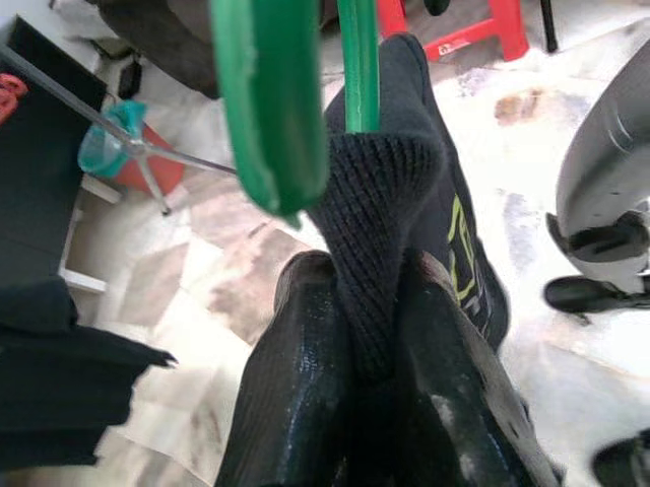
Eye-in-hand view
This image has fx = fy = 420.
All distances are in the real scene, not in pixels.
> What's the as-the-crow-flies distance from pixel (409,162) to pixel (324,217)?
16mm
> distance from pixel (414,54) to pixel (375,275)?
114mm
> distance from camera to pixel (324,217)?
62mm
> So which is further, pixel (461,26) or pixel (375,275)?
pixel (461,26)
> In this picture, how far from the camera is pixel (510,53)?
1007mm
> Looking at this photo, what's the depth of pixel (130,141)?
1080mm
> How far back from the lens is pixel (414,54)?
147mm
